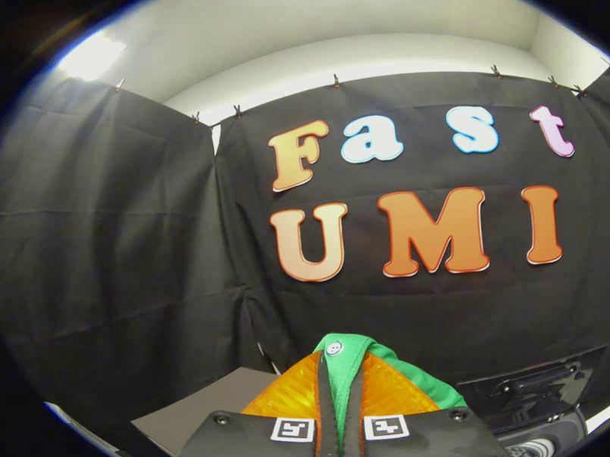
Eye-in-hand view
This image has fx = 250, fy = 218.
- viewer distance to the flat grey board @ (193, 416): 25.5 cm
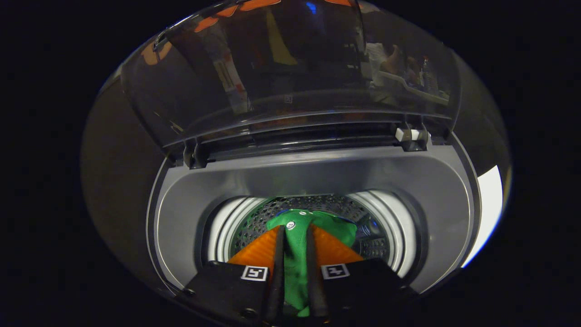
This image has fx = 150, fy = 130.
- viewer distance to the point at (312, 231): 12.0 cm
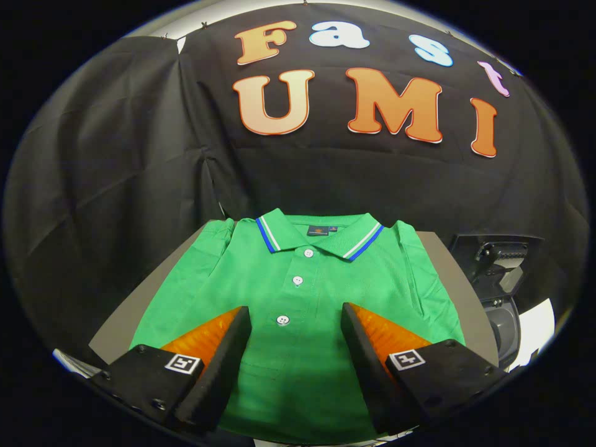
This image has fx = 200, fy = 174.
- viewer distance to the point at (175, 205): 77.9 cm
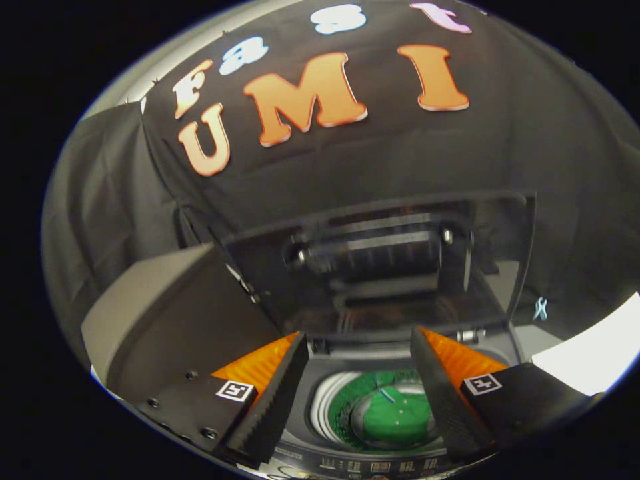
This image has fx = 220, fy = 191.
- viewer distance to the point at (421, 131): 52.2 cm
